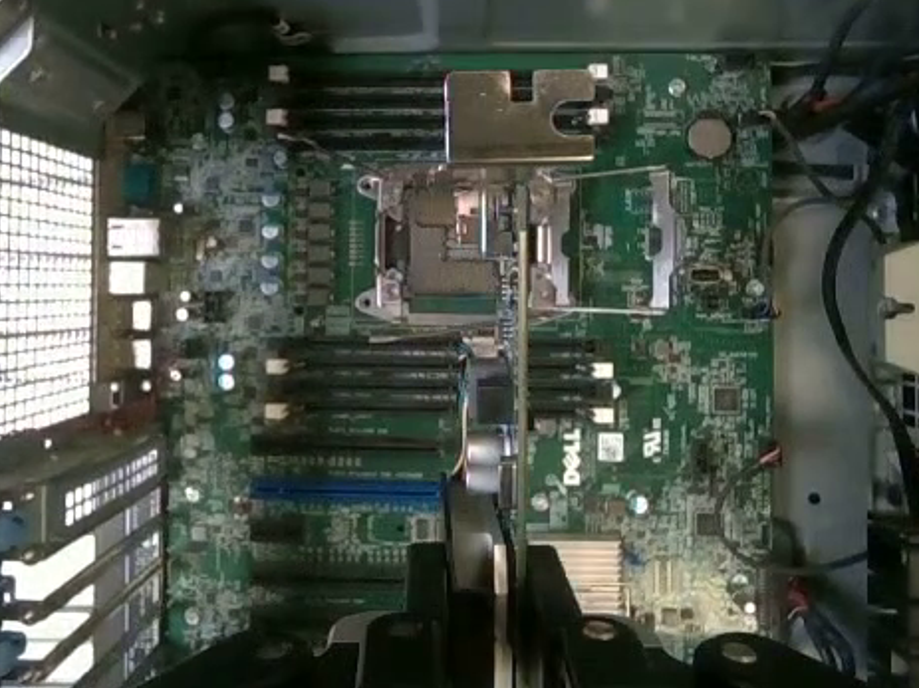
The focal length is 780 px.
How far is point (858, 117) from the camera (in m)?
0.361
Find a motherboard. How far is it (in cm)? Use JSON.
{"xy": [332, 284], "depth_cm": 37.1}
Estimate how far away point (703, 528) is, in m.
0.360
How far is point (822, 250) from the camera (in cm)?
36.2
